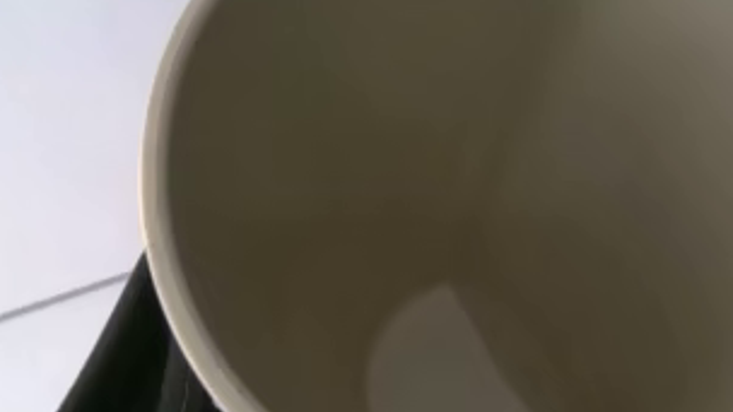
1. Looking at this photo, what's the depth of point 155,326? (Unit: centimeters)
9.3
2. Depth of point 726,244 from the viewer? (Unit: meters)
0.100
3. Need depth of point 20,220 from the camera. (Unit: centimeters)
36.7
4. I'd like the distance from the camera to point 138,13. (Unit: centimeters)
33.4
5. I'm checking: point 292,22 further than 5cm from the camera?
Yes
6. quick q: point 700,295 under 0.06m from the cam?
No
